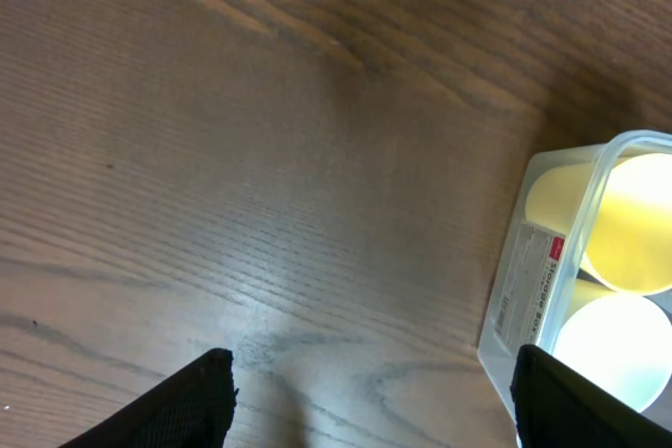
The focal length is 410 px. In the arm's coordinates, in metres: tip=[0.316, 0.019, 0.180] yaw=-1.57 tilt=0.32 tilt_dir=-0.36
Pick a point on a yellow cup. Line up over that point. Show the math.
Yellow cup: at (656, 224)
Spot straight below the gripper: (332, 230)
Error right in the picture ≈ 0.185 m
Error up in the picture ≈ 0.014 m
Picture right, in the arm's axes = (cos(yaw), sin(yaw)) = (cos(-1.57), sin(-1.57)) = (0.001, -1.000)
Picture up, in the arm's axes = (-sin(yaw), cos(yaw)) = (1.000, 0.001)
Move = error right · picture right + error up · picture up = 0.185 · (0.001, -1.000) + 0.014 · (1.000, 0.001) = (0.014, -0.185) m
New position = tip + move = (0.316, 0.019) + (0.014, -0.185) = (0.330, -0.166) m
Distance to move = √(0.014² + (-0.185)²) = 0.186 m
Already lined up (within 0.02 m)? 0.186 ≥ 0.02, so no
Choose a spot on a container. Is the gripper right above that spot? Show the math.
Container: at (543, 250)
Spot straight below the gripper: (332, 230)
Error right in the picture ≈ 0.118 m
Error up in the picture ≈ -0.002 m
Picture right, in the arm's axes = (cos(yaw), sin(yaw)) = (cos(-1.57), sin(-1.57)) = (0.001, -1.000)
Picture up, in the arm's axes = (-sin(yaw), cos(yaw)) = (1.000, 0.001)
Move = error right · picture right + error up · picture up = 0.118 · (0.001, -1.000) + (-0.002) · (1.000, 0.001) = (-0.002, -0.118) m
New position = tip + move = (0.316, 0.019) + (-0.002, -0.118) = (0.314, -0.099) m
Distance to move = √((-0.002)² + (-0.118)²) = 0.118 m
Lined up (within 0.02 m)? 0.118 ≥ 0.02, so no
